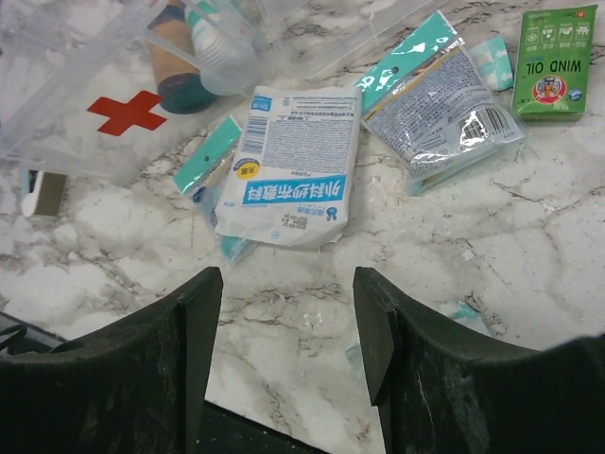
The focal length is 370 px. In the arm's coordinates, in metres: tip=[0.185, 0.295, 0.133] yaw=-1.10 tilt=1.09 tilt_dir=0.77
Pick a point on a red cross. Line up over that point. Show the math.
Red cross: pixel (125, 115)
Where the gripper would land: (375, 274)
Gap right in the picture: about -0.165 m
Gap up in the picture: about 0.119 m
Picture right, in the arm's axes = (cos(yaw), sin(yaw)) = (cos(-1.10), sin(-1.10)) = (0.454, -0.891)
Picture up, in the arm's axes = (-sin(yaw), cos(yaw)) = (0.891, 0.454)
Move = gap right * picture right + gap up * picture up = -0.165 * (0.454, -0.891) + 0.119 * (0.891, 0.454) = (0.031, 0.201) m
New position = tip + move = (0.185, 0.295) + (0.031, 0.201) = (0.216, 0.496) m
Distance to move = sqrt(0.031^2 + 0.201^2) = 0.203 m
Lined up before the move (within 0.02 m)? 0.203 >= 0.02, so no
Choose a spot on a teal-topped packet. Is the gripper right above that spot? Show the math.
Teal-topped packet: pixel (436, 33)
Where the gripper would land: (375, 274)
Gap right in the picture: about 0.050 m
Gap up in the picture: about 0.146 m
Picture right, in the arm's axes = (cos(yaw), sin(yaw)) = (cos(-1.10), sin(-1.10)) = (0.454, -0.891)
Picture up, in the arm's axes = (-sin(yaw), cos(yaw)) = (0.891, 0.454)
Move = gap right * picture right + gap up * picture up = 0.050 * (0.454, -0.891) + 0.146 * (0.891, 0.454) = (0.153, 0.022) m
New position = tip + move = (0.185, 0.295) + (0.153, 0.022) = (0.338, 0.317) m
Distance to move = sqrt(0.153^2 + 0.022^2) = 0.155 m
Lined up (within 0.02 m)? 0.155 >= 0.02, so no
